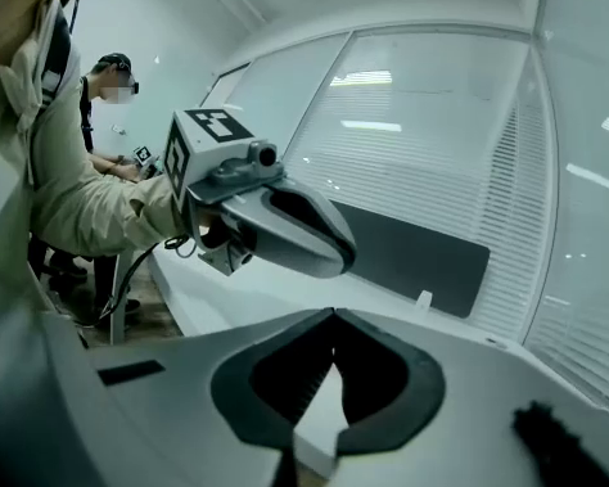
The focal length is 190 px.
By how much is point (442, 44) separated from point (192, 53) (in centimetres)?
277.9

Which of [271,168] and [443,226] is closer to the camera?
[271,168]

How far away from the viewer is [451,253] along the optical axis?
1.764 ft

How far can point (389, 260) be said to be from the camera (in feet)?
2.13

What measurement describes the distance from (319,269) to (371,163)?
76.1 cm

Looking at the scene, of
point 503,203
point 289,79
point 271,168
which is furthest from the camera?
point 289,79

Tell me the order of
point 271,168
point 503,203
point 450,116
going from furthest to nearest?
point 450,116, point 503,203, point 271,168

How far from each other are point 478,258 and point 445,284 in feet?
0.46

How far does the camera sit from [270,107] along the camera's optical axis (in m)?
1.18

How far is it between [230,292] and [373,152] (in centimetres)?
78.9

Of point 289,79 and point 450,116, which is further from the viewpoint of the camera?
point 289,79

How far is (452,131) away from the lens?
0.57m

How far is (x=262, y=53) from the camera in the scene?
139.6 cm

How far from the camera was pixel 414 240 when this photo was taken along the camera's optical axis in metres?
0.61

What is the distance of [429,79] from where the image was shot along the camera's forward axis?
614 millimetres

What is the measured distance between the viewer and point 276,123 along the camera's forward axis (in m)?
1.11

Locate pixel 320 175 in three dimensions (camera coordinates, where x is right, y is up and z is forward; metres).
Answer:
(0.072, 0.323, 0.882)

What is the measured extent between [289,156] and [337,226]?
38.62 inches

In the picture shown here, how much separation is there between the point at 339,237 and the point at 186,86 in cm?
296.0

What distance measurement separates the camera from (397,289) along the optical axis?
627 millimetres

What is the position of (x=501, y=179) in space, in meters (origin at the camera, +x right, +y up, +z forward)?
(0.713, 0.207, 0.464)

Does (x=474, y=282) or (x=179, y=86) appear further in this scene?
(x=179, y=86)

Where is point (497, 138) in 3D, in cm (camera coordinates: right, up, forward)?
(75.5, 39.0, 46.3)
